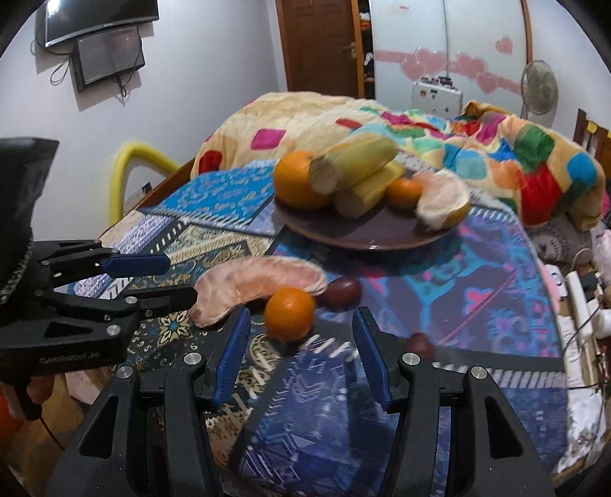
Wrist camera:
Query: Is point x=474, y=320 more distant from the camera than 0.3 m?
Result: no
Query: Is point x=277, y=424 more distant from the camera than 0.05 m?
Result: yes
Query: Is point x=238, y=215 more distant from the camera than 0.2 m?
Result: yes
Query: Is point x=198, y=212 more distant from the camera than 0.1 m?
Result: yes
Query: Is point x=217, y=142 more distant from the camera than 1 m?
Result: no
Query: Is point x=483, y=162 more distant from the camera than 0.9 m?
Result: no
